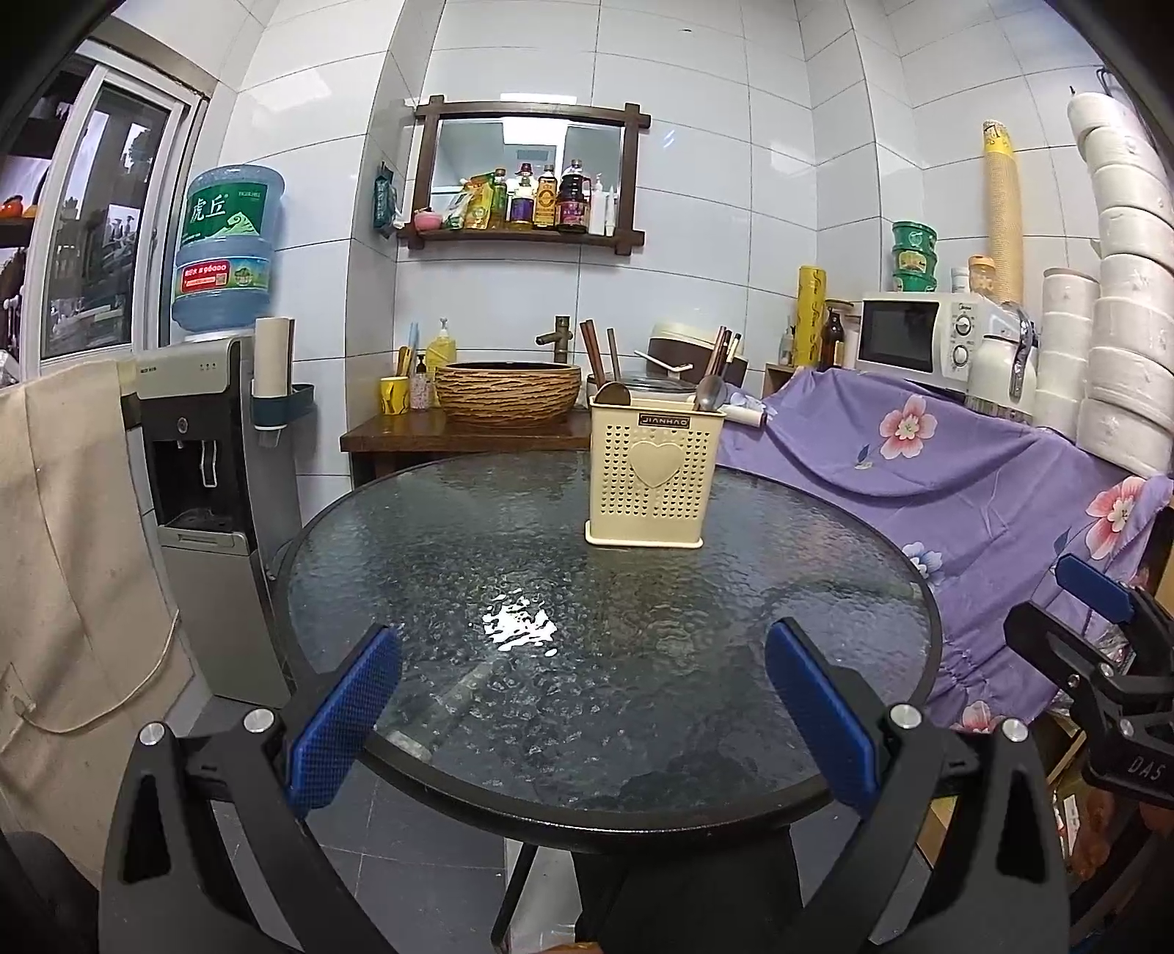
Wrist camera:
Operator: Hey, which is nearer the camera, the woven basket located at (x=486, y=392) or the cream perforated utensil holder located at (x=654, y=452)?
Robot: the cream perforated utensil holder
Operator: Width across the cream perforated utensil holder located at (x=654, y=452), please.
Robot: about 13.1cm
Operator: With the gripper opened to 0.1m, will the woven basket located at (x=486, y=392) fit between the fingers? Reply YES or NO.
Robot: NO
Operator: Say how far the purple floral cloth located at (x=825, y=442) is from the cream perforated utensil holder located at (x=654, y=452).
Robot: about 76.1cm
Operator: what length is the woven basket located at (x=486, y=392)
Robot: about 35.4cm
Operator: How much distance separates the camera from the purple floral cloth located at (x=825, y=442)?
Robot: about 100.3cm
